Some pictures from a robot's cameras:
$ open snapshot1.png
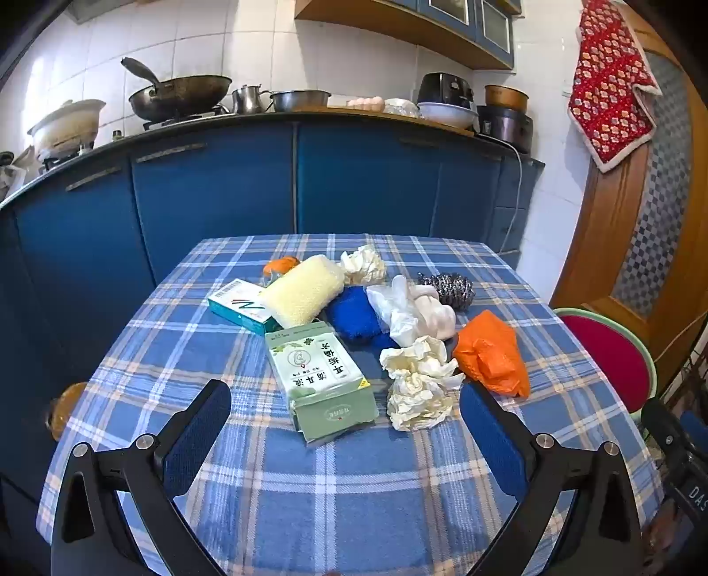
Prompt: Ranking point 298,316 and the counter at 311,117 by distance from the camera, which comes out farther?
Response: the counter at 311,117

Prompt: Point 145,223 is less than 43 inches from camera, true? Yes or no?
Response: yes

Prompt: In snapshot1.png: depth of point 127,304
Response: 20.3 inches

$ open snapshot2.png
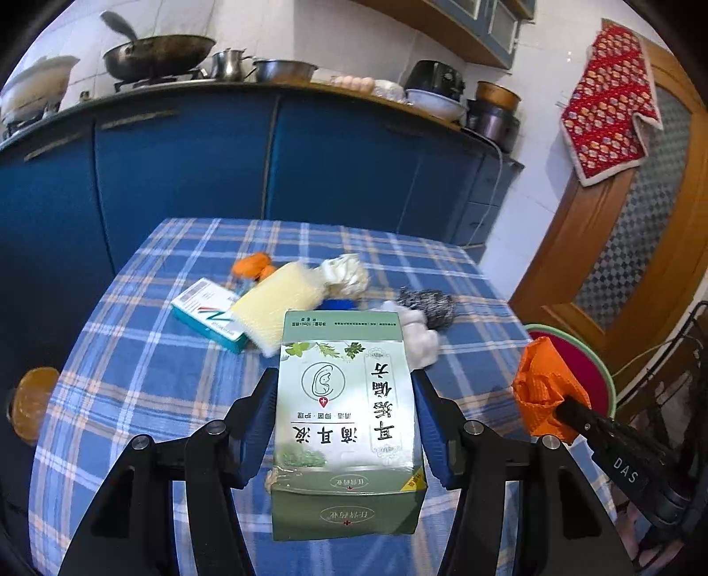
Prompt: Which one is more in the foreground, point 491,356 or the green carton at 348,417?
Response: the green carton at 348,417

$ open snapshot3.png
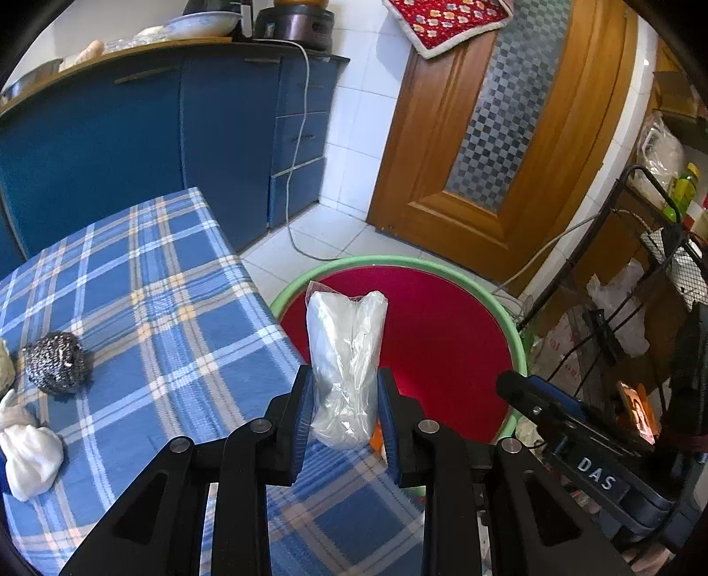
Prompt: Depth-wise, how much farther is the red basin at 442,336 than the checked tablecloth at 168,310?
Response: 6.3 inches

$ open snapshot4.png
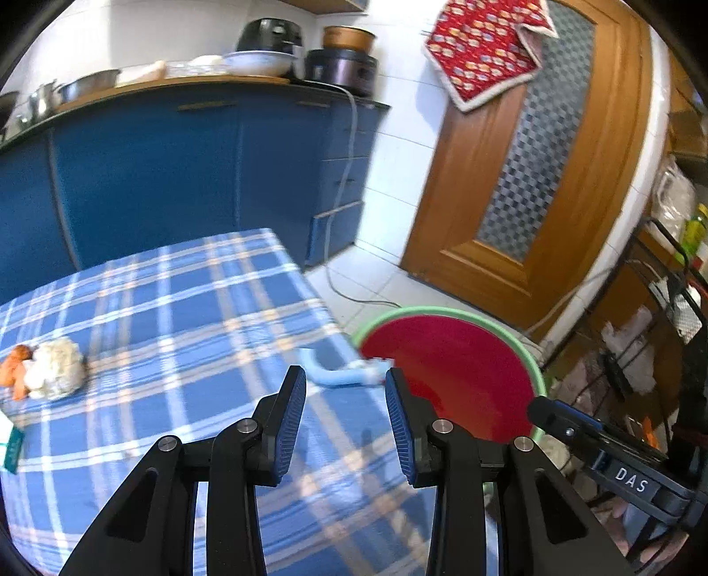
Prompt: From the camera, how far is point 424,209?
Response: 45.3 inches

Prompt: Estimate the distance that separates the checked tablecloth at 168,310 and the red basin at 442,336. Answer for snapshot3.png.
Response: 12.1 inches

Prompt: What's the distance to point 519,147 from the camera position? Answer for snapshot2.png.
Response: 41.2 inches

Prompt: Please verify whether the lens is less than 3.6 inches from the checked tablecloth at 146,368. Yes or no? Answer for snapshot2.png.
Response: no

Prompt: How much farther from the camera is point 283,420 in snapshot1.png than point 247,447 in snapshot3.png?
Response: 4.7 inches

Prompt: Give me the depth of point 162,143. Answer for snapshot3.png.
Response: 18.1 inches

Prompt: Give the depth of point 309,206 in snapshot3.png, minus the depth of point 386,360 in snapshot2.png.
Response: 49.3 inches

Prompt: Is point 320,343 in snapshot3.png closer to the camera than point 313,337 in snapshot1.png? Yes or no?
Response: yes

